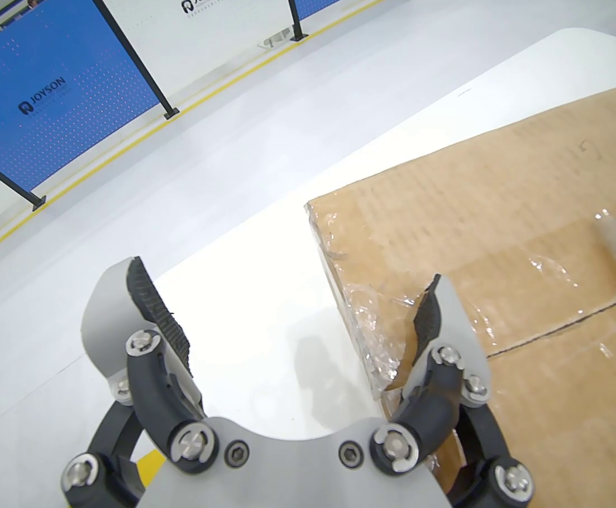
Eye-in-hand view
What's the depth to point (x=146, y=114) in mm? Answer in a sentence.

It's 2241 mm away.

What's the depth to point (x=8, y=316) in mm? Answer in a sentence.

It's 1430 mm away.

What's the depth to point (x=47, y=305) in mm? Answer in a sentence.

It's 1400 mm away.

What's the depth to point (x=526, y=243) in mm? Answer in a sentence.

It's 109 mm away.

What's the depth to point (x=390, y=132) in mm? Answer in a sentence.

It's 443 mm away.

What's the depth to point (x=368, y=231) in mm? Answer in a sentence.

It's 128 mm away.

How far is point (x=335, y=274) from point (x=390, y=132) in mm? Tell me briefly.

403 mm or so.

